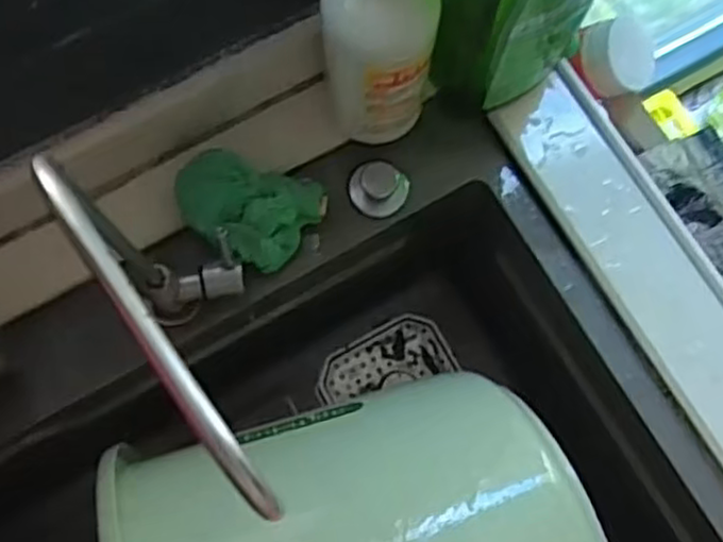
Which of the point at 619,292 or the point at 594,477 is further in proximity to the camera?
the point at 594,477

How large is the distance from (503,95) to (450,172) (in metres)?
0.071

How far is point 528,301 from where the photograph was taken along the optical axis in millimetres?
595

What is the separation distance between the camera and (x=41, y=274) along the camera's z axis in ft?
1.767

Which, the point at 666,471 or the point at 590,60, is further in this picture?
the point at 590,60

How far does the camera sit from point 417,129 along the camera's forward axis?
1.855 feet

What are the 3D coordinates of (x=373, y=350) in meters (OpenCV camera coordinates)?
(0.012, 0.077, 0.742)

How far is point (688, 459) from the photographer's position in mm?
518

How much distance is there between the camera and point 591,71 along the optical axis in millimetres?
660

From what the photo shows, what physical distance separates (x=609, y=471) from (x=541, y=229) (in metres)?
0.208

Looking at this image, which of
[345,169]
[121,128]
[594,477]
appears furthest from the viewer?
[594,477]

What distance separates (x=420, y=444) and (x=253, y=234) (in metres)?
0.179

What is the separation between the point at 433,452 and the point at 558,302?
0.470 ft

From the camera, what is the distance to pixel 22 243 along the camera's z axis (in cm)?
53.1

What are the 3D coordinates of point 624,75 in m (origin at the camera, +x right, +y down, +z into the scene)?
(0.227, -0.168, 0.661)

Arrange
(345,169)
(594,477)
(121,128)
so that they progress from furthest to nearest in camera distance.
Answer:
(594,477) > (345,169) > (121,128)

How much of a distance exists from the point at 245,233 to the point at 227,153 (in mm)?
54

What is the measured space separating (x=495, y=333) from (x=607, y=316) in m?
0.173

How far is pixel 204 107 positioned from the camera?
52.5 cm

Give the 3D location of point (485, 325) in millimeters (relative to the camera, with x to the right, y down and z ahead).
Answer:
(116, 51, 718)

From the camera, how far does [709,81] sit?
1.392 metres

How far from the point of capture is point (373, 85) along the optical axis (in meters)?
0.468

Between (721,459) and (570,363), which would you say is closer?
(721,459)
